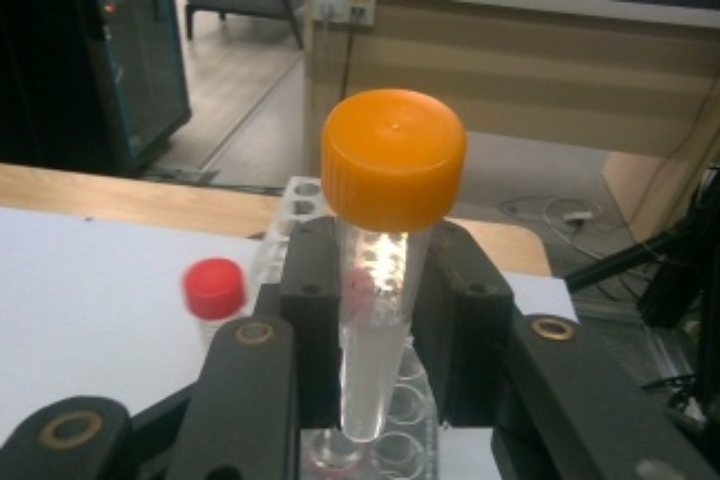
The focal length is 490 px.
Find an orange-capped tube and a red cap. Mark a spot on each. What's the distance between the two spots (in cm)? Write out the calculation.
Orange-capped tube: at (391, 135), depth ≈ 6.5 cm
Red cap: at (215, 291), depth ≈ 16.2 cm
Offset across the image ≈ 5.5 cm
Depth offset = 16.2 - 6.5 = 9.7 cm
Distance = sqrt(offset across the image^2 + depth offset^2) = sqrt(5.5^2 + 9.7^2) = 11.2 cm
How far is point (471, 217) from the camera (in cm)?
175.5
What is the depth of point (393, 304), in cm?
8.5
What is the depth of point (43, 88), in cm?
131.1
